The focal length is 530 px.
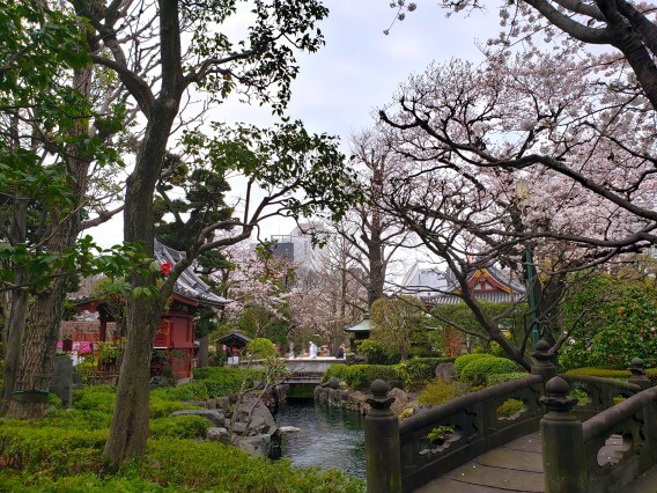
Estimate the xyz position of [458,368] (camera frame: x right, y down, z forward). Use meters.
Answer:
(5.35, 5.02, 21.67)

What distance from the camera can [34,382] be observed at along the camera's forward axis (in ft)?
38.8

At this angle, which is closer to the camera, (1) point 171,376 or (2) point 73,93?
(2) point 73,93

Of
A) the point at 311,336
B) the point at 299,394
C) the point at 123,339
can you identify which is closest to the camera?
the point at 123,339

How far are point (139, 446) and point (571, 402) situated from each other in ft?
19.1

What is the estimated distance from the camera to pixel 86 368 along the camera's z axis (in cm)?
1985

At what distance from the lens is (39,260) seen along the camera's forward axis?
423 centimetres

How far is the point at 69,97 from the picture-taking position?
5.21m

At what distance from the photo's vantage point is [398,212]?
7.90 metres

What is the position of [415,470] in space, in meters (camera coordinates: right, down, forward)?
(1.08, 2.77, 6.52)

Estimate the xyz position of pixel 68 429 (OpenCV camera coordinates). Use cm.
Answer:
(-466, 329, 952)

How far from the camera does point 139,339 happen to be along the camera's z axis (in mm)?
7708

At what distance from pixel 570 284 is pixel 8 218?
20849 millimetres

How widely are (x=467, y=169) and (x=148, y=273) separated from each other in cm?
1418

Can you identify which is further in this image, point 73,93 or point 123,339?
point 123,339

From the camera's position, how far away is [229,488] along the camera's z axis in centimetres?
691

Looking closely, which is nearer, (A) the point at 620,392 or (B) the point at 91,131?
(A) the point at 620,392

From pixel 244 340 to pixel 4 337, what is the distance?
14.8 m

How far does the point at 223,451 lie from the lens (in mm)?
9133

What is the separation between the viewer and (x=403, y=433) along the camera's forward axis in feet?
20.9

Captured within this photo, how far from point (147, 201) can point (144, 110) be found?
1565 millimetres

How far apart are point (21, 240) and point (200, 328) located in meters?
15.6

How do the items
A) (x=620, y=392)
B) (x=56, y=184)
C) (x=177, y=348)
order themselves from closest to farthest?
(x=56, y=184) → (x=620, y=392) → (x=177, y=348)
